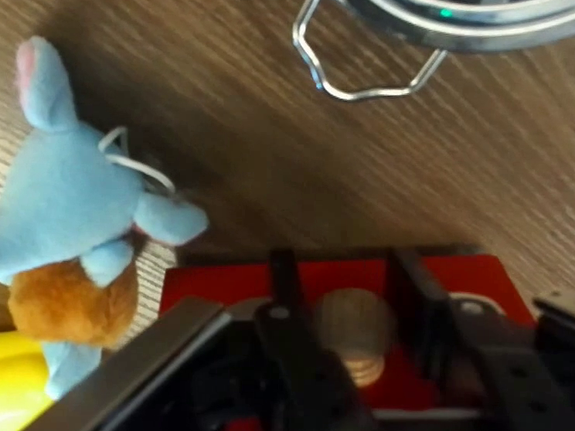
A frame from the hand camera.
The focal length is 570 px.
- Camera-to-spot at pixel (409, 347) range?
- Looks like 12.3 cm.
- What depth does the camera see the spot at pixel (464, 130) at?
- 17.7 cm, roughly.
- In this picture, how far from the camera is the spot at pixel (129, 136)?
- Close to 17.5 cm.
- How far away does the spot at pixel (259, 277) sit from the point where this was shot?
- About 18.9 cm from the camera.
